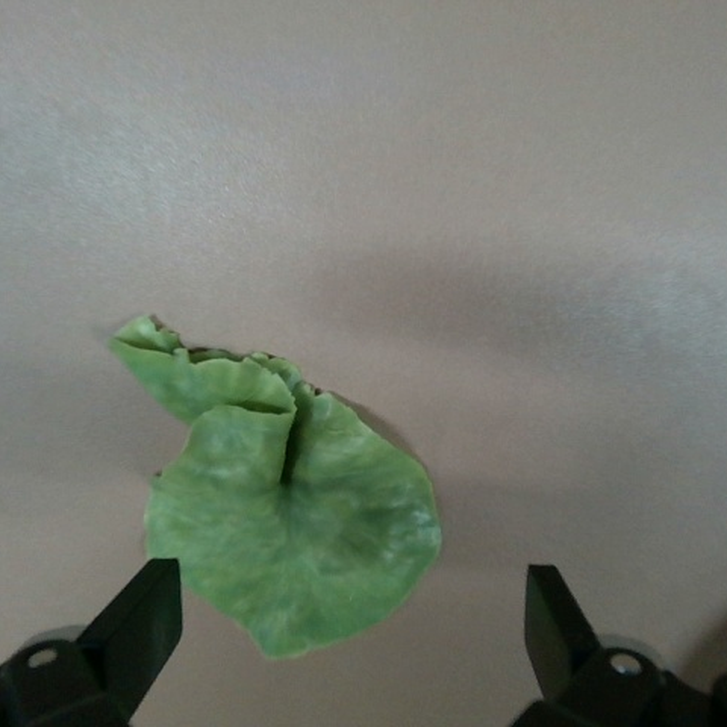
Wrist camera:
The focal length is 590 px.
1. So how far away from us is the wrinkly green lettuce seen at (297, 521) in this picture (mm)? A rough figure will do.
225 millimetres
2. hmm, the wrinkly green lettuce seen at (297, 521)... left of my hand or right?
left
